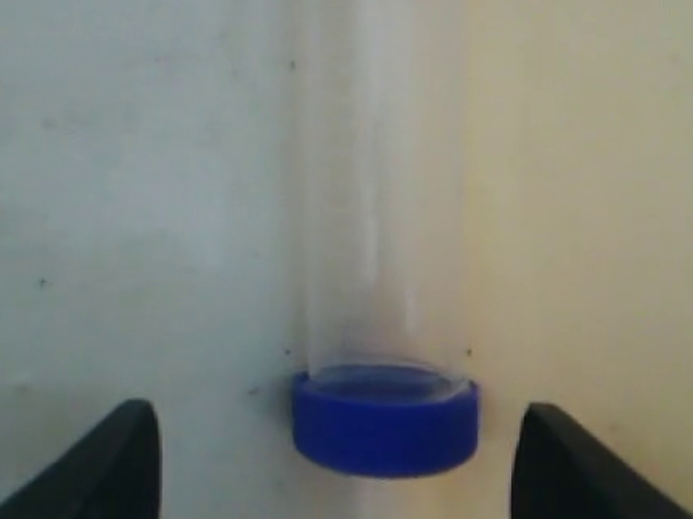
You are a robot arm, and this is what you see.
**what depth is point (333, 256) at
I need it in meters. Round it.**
Maybe 0.14 m.

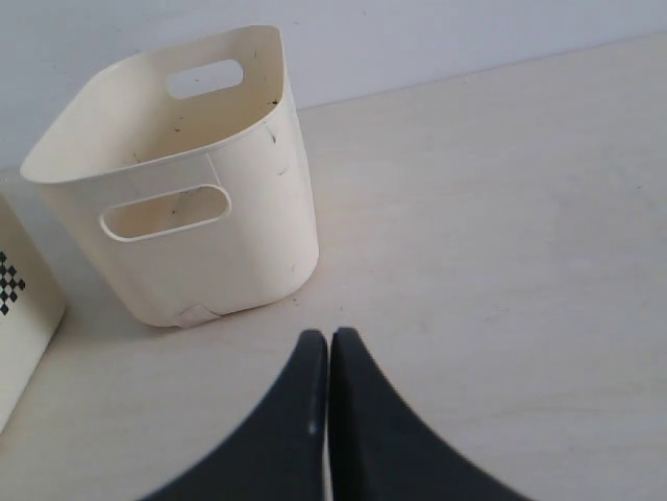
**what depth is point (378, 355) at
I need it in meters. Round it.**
Maybe 0.33 m.

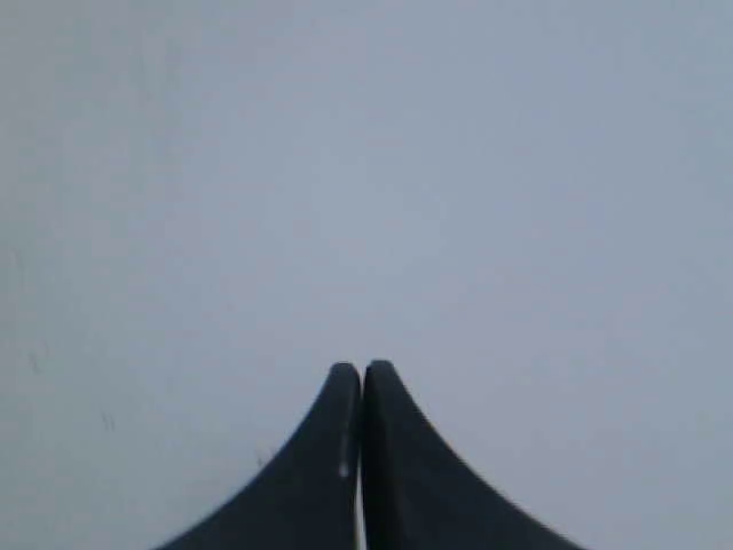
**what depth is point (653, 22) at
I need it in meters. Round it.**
Maybe 0.48 m.

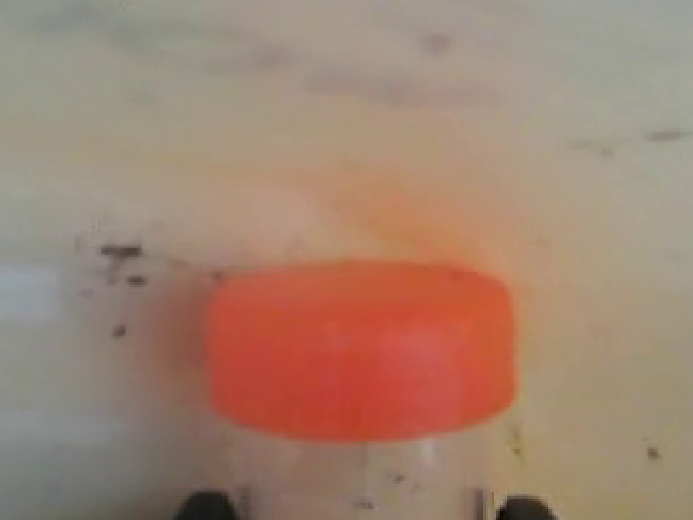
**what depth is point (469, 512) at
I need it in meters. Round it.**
Maybe 0.10 m.

